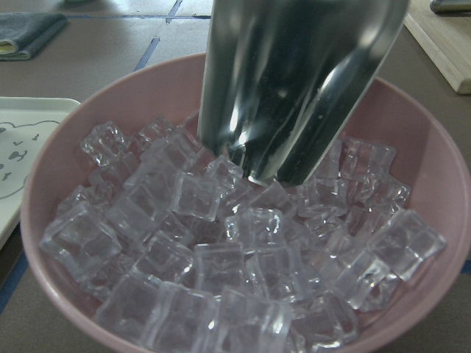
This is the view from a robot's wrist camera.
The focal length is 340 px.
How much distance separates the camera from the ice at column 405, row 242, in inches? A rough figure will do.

Around 6 in

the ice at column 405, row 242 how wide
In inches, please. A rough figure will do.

Around 1 in

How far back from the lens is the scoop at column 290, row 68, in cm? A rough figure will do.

Around 17 cm

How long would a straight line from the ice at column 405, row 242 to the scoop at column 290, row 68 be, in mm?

Around 98 mm

